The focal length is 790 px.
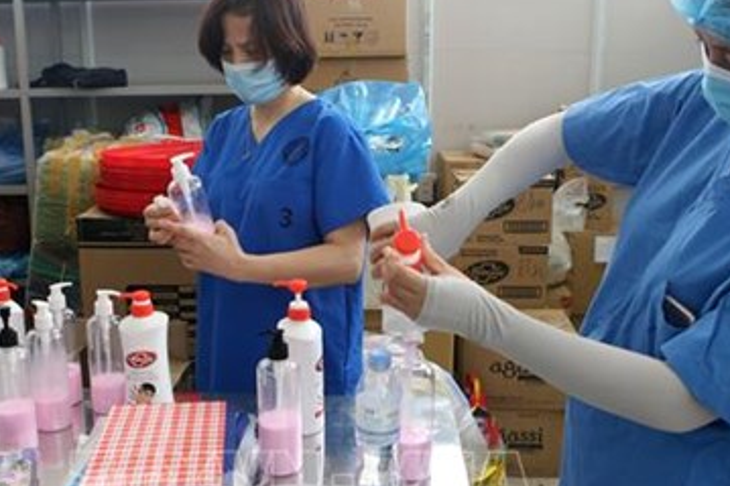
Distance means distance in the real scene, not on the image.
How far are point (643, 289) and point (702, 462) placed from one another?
228 mm

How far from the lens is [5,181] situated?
3265mm

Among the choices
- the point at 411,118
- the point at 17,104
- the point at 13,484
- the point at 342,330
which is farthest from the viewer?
the point at 17,104

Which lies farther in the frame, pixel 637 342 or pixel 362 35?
pixel 362 35

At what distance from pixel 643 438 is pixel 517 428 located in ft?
6.34

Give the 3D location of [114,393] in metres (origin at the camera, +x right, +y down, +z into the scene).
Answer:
(-0.44, 0.27, 1.37)

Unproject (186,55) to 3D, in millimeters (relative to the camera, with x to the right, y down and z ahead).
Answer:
(-835, -871, 3610)

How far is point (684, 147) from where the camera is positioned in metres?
1.19

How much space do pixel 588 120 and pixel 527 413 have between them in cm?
186

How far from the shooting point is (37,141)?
134 inches

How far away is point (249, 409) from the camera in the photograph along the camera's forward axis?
54.5 inches

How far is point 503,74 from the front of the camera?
3.70 metres

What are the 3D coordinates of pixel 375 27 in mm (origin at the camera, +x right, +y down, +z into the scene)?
(36, -829, 3035)

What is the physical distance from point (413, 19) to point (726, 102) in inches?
109

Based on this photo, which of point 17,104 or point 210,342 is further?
point 17,104

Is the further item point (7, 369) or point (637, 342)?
point (7, 369)

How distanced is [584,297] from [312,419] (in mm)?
2209

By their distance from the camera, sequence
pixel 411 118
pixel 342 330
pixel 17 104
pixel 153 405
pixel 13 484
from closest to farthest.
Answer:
pixel 13 484, pixel 153 405, pixel 342 330, pixel 411 118, pixel 17 104

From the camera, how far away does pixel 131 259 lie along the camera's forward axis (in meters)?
2.45

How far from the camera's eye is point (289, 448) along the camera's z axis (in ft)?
3.77

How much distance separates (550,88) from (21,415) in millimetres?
3026

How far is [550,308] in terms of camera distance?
3158mm

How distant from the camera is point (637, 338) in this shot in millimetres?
1084
